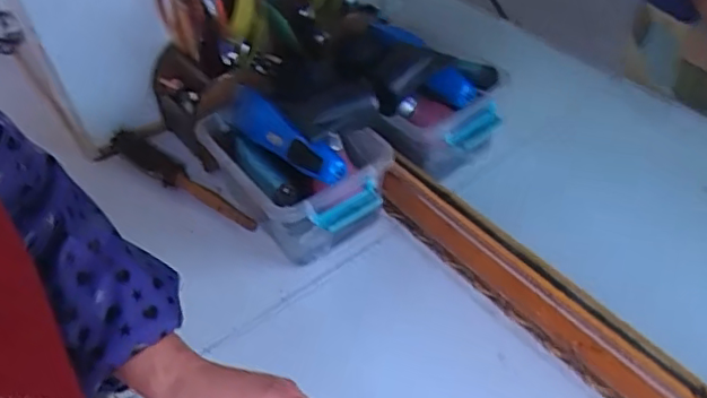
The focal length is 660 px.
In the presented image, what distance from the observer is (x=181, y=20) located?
795 mm

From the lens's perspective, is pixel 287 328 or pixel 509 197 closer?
pixel 287 328

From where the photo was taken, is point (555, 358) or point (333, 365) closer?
point (555, 358)

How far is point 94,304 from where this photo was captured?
38.6cm

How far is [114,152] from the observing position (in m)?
0.840

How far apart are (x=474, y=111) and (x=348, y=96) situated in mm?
140

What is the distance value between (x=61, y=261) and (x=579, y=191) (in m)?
0.612

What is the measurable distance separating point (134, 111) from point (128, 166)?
8.3 cm

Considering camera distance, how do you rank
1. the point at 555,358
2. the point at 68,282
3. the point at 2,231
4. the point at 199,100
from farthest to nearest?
the point at 199,100
the point at 555,358
the point at 68,282
the point at 2,231

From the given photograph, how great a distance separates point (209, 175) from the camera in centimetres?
80.4

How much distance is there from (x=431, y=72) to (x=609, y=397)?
357mm

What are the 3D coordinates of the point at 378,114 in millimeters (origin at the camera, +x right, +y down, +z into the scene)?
(26, -87, 687)

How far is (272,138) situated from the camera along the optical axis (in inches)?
26.43

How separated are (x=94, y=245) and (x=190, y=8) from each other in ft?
1.364

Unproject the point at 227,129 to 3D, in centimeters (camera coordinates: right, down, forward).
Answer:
(-14.2, -7.8, 74.8)

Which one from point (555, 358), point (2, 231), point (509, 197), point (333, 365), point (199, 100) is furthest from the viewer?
point (509, 197)

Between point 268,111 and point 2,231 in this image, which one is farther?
point 268,111

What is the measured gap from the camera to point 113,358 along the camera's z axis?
38.7 cm

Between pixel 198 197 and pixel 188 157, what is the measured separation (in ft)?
0.269

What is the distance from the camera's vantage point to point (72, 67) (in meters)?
0.867

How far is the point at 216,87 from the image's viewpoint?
76.5 centimetres

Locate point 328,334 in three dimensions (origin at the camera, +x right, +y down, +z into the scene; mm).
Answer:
(-26, 137, 672)

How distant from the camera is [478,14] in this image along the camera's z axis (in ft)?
3.405
